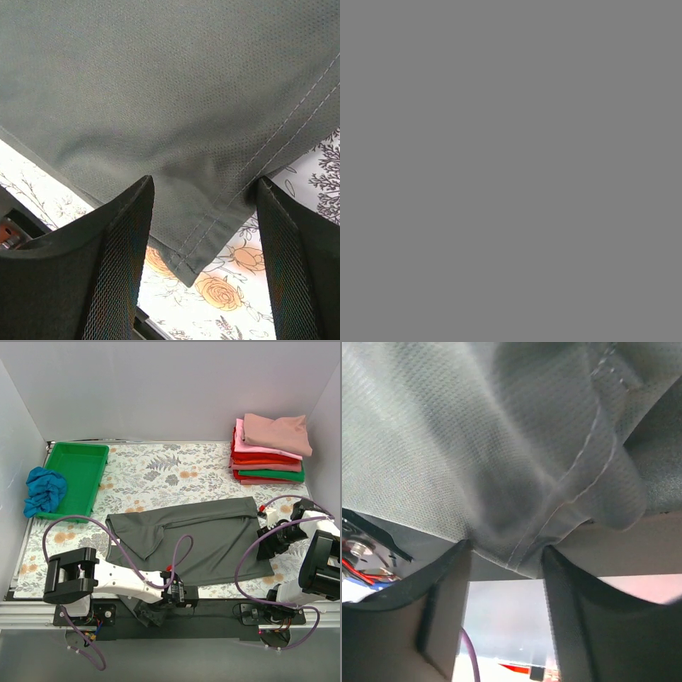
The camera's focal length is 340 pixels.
Along the approach direction, how far must the gripper still advance to reach the shirt at pixel 190,42 in m? No need to be exact. -> 0.04 m
